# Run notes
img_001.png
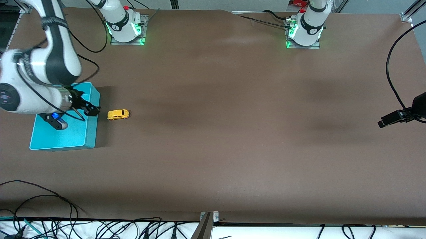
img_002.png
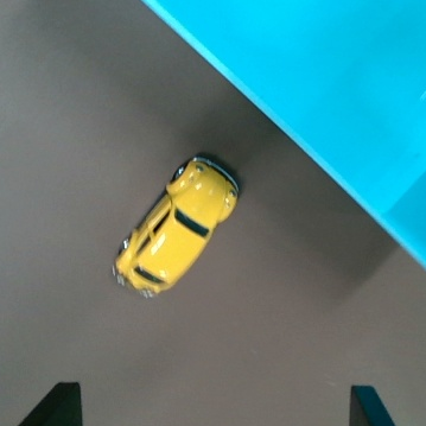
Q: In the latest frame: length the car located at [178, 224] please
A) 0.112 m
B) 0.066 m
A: A) 0.112 m
